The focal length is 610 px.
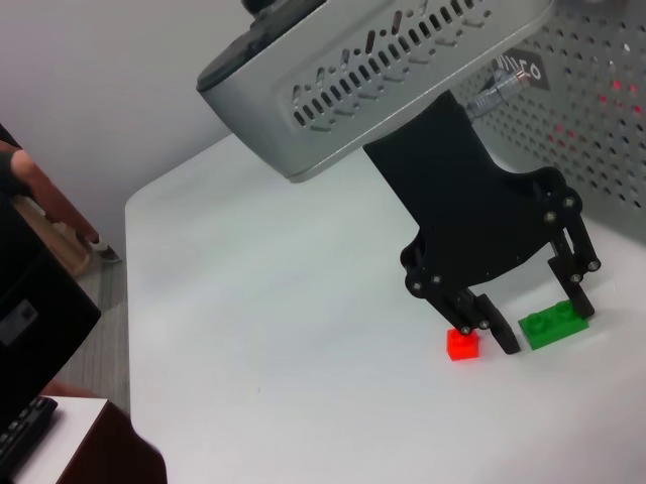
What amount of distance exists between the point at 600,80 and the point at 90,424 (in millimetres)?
731

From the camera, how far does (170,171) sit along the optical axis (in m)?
0.742

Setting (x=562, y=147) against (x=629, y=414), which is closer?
(x=629, y=414)

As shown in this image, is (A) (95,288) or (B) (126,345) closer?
(B) (126,345)

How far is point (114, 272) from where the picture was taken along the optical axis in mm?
2336

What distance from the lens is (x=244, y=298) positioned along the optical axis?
0.478 meters

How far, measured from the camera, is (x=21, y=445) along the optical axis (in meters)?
0.790

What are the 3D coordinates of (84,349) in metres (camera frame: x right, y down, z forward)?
(-0.800, 0.339, 2.014)

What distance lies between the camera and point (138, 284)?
22.49 inches

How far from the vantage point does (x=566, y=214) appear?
0.890 ft

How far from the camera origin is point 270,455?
1.160 feet

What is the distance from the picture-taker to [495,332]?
0.322m

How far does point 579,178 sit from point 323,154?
0.195 m

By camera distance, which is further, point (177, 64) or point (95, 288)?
point (95, 288)

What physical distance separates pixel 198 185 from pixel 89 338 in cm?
157.1

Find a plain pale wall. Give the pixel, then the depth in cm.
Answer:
(112, 81), 70.7 cm

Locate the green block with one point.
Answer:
(551, 323)

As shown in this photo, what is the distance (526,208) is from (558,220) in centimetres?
1.7

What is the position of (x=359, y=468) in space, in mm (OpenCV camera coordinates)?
(16, 116, 320)

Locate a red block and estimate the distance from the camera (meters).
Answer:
[464,343], 0.336 meters
